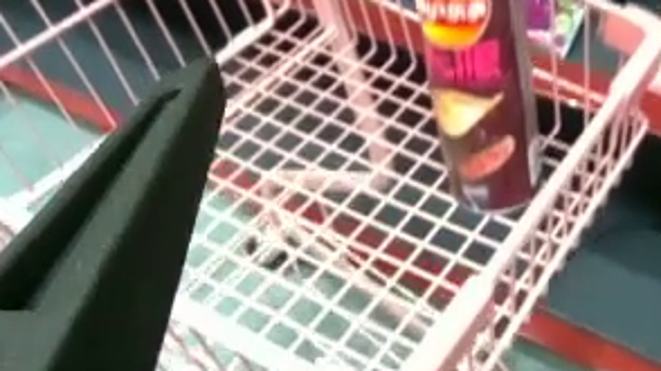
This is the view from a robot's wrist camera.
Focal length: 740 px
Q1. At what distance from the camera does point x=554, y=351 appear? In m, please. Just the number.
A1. 0.980

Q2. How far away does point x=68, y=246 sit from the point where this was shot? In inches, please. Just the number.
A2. 3.8

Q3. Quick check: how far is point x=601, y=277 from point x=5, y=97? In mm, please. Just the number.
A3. 1275

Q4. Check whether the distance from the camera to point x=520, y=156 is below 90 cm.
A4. yes

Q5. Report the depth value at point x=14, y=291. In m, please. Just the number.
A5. 0.090

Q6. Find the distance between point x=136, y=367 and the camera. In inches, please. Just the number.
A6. 3.9

